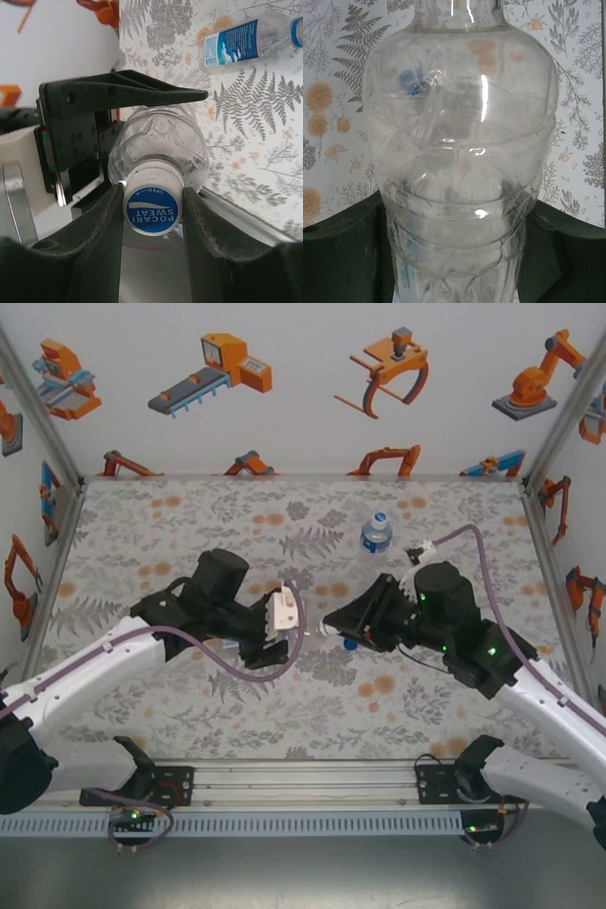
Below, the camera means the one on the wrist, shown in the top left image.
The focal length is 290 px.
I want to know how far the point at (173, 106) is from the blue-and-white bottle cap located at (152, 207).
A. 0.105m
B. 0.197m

A. 0.105m

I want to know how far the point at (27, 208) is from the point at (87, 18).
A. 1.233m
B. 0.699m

B. 0.699m

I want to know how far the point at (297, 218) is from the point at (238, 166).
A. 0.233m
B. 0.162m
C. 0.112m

C. 0.112m

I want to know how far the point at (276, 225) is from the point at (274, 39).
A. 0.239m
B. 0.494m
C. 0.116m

A. 0.239m

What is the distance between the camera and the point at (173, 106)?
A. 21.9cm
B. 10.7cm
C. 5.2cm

A. 21.9cm

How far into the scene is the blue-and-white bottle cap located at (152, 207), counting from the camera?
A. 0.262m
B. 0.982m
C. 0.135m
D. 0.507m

C. 0.135m

